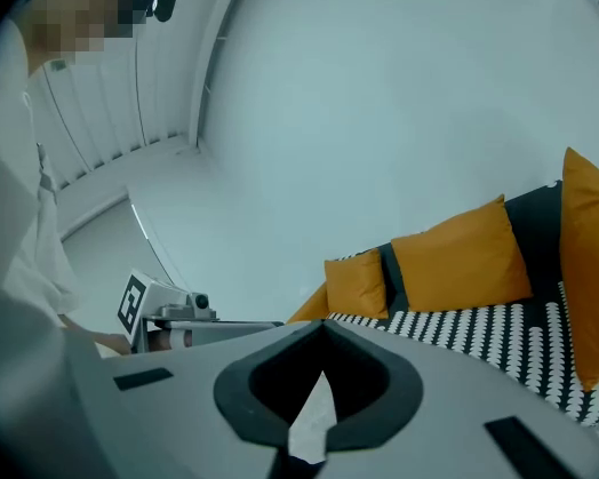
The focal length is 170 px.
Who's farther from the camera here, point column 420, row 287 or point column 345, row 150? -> Point column 345, row 150
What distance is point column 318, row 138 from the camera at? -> 0.919 meters
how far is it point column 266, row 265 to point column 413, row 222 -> 1.585 meters
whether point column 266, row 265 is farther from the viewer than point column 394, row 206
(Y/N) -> Y
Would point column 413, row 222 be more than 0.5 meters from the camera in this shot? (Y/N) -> Y
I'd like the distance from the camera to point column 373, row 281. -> 0.850 meters
